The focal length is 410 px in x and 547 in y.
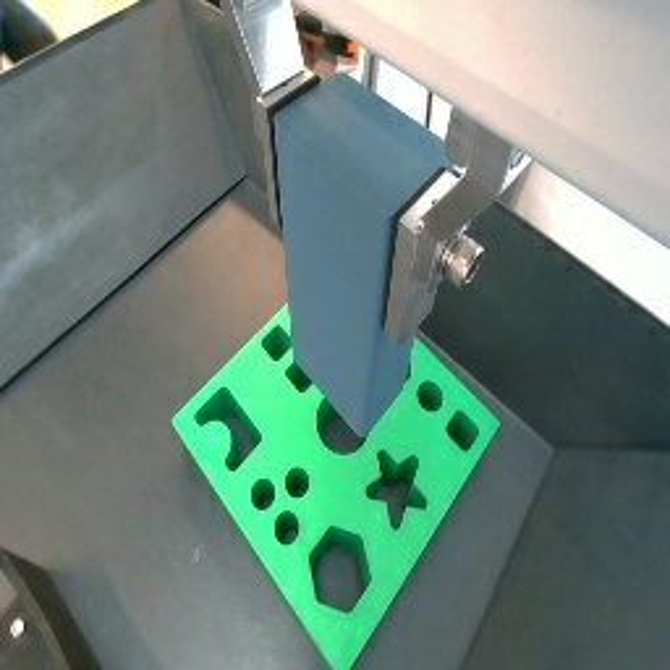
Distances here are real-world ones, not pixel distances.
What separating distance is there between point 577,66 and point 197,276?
0.517 m

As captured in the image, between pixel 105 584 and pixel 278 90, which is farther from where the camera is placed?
pixel 105 584

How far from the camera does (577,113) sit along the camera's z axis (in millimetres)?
63

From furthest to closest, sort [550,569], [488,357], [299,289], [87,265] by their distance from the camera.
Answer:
[87,265] → [488,357] → [550,569] → [299,289]

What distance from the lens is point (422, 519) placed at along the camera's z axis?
361 millimetres

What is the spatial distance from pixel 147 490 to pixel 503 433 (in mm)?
383

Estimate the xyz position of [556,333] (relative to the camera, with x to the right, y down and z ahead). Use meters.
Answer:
(0.227, -0.001, 0.403)

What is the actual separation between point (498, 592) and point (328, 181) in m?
0.371

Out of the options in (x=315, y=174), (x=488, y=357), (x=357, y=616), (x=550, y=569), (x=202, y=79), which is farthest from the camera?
(x=202, y=79)

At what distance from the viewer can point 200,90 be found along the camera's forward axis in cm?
57.6

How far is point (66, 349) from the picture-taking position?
48.2 cm

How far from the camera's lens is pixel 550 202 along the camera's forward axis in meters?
0.466

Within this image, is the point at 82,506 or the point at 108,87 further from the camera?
the point at 108,87

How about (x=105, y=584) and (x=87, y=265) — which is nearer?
(x=105, y=584)

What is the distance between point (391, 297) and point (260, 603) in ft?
1.074

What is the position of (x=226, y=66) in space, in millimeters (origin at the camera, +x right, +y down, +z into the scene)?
(-139, -278, 560)

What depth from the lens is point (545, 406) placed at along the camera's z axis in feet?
1.430

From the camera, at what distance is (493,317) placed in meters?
0.441

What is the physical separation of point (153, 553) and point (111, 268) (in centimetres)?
27.4

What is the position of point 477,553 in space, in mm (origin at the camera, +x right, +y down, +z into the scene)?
(147, 161, 398)

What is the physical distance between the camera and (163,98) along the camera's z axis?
54.9 cm

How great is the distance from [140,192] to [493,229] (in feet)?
1.422

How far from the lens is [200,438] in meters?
0.387
